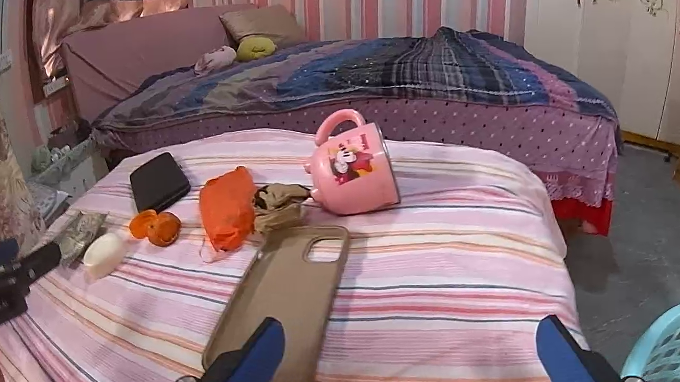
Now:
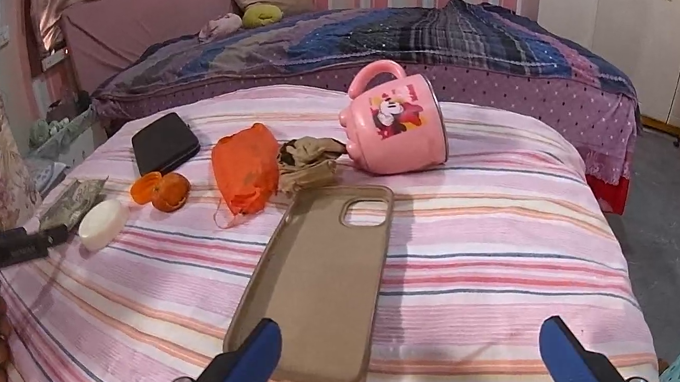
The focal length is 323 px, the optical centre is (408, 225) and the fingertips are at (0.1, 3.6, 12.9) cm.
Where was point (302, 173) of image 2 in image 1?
[272, 216]
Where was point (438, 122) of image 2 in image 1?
[387, 168]
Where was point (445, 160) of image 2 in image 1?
[398, 200]
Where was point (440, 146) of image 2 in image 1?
[391, 189]
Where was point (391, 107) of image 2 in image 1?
[346, 156]
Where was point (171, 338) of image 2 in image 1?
[161, 352]
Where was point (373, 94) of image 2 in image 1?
[332, 144]
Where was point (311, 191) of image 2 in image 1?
[281, 231]
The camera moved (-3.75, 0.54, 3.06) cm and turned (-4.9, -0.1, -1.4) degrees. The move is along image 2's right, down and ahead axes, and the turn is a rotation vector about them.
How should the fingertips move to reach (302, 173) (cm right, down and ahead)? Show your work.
In image 1: (272, 216)
Lens distortion: too large to triangulate
Depth ≈ 22.3 cm
Right of the camera ≈ -7.7 cm
Down from the camera ≈ -3.8 cm
Offset = (right, down, depth) - fingertips = (-7.7, -3.8, 22.3) - (0.1, 3.6, 12.9) = (-7.8, -7.4, 9.4) cm
Would closing now pinch that exact spot? no
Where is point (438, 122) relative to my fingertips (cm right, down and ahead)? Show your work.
In image 1: (387, 168)
Lens distortion: small
Corrected for the turn = (387, 168) rotated by (4.9, 0.1, 1.4) degrees = (389, 139)
Parallax in x = 389 - 438 = -49 px
Pixels from centre = 389 - 408 = -19 px
Depth = (focal length * move right - pixels from centre * move ahead) / parallax = (323 * (-3.75) - (-19) * 3.06) / (-49) = (-1211.25 - (-58.14)) / (-49) = -1153.11 / (-49) = 23.5 cm
Right of the camera ≈ 2.3 cm
Down from the camera ≈ -7.8 cm
Offset = (right, down, depth) - fingertips = (2.3, -7.8, 23.5) - (0.1, 3.6, 12.9) = (2.2, -11.4, 10.6) cm
Would closing now pinch that exact spot? no
